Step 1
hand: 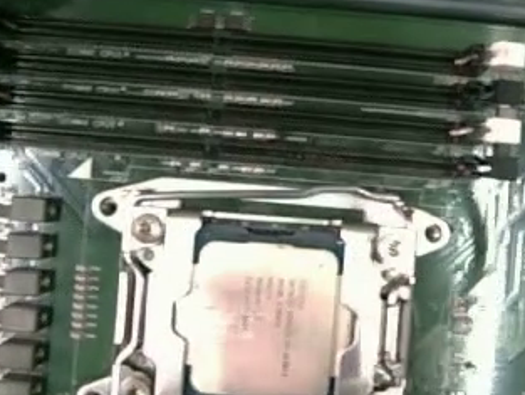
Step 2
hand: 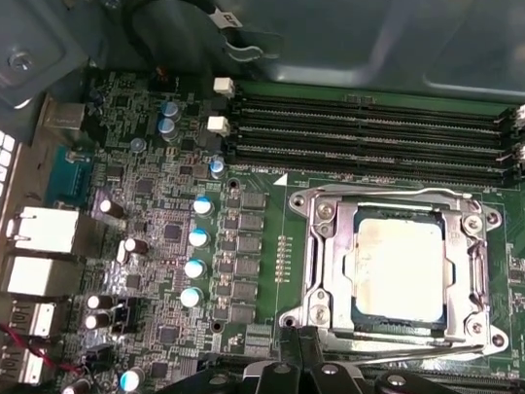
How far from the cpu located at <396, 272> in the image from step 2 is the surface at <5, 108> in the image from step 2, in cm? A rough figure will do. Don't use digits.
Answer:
Seventeen centimetres.
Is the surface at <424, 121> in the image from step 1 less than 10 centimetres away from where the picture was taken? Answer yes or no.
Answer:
No.
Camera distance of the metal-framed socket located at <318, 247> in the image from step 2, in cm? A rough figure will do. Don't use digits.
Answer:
Eighteen centimetres.
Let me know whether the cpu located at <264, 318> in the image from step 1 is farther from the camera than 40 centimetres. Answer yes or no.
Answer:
No.
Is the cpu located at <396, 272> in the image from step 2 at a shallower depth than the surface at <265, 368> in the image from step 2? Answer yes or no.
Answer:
No.
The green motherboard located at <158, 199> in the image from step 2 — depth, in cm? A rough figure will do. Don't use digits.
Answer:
Nineteen centimetres.
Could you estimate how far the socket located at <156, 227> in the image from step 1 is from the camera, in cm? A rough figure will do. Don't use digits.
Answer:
Nineteen centimetres.
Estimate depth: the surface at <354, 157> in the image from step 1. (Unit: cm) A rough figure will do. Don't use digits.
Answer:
Nineteen centimetres.
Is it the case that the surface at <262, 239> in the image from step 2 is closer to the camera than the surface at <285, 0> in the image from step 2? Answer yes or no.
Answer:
No.
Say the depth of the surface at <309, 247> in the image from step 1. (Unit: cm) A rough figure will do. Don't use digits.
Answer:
Nineteen centimetres.
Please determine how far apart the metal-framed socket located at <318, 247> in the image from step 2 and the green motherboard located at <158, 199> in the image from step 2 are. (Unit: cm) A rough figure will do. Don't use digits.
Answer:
Eight centimetres.
